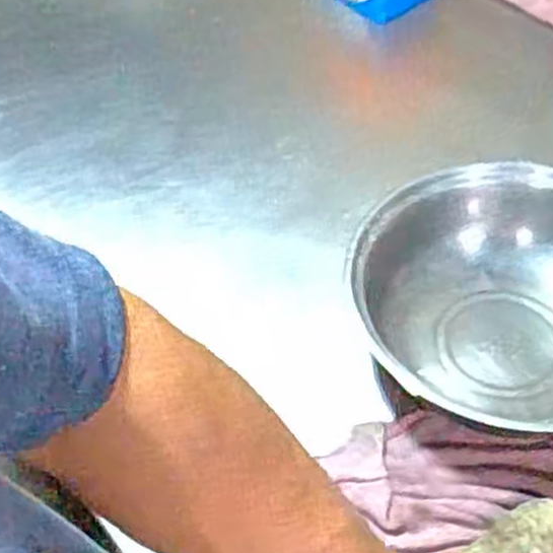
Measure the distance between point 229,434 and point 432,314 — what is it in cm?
42.4

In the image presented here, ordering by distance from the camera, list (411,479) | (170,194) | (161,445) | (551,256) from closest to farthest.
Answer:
(161,445)
(411,479)
(551,256)
(170,194)

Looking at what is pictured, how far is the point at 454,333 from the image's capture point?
0.728 meters

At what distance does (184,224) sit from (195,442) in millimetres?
532

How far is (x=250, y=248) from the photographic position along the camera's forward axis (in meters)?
0.821

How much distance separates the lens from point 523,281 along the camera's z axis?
729 mm

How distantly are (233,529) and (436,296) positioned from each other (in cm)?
42.0

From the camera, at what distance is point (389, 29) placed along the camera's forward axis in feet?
3.383

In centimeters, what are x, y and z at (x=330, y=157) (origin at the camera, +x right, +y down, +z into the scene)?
(6.1, -12.8, 90.1)

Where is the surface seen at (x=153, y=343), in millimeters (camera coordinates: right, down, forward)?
(-50, 28, 328)

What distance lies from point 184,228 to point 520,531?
45.9 centimetres

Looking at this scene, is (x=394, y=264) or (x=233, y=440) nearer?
(x=233, y=440)

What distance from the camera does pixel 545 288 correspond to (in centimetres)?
72.0

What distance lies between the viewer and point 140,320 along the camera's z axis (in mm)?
329

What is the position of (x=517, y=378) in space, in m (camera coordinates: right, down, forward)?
(0.212, 0.090, 0.685)

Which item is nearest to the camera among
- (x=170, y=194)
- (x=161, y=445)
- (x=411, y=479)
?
(x=161, y=445)

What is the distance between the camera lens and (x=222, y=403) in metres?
0.343

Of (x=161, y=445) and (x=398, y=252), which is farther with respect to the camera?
(x=398, y=252)

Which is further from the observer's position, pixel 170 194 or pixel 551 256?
pixel 170 194

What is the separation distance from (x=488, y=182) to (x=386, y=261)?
120 mm

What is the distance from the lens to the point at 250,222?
0.841 metres

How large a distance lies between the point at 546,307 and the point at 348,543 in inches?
15.99

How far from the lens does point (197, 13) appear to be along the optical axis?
1096 mm
